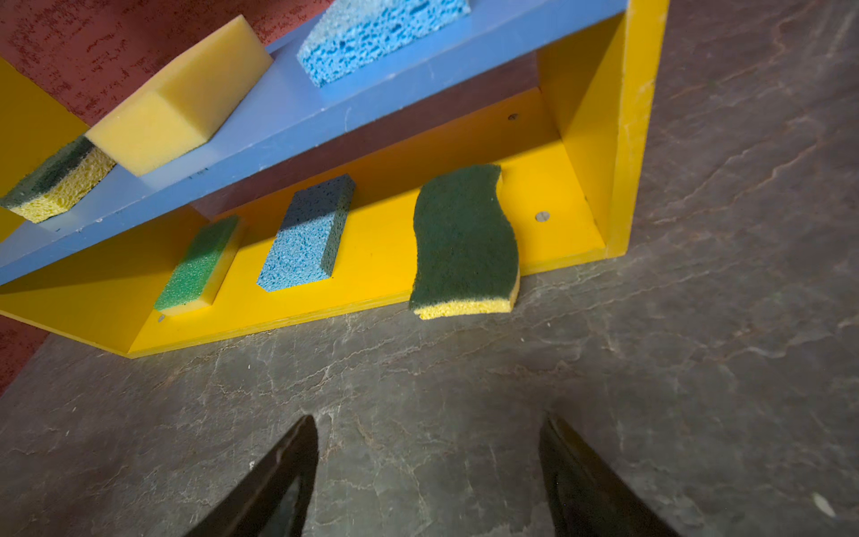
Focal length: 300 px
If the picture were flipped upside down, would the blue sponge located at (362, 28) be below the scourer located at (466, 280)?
yes
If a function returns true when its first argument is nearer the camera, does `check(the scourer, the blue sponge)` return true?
no
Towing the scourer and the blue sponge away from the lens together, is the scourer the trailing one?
no
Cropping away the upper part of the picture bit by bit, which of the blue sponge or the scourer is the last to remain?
the scourer
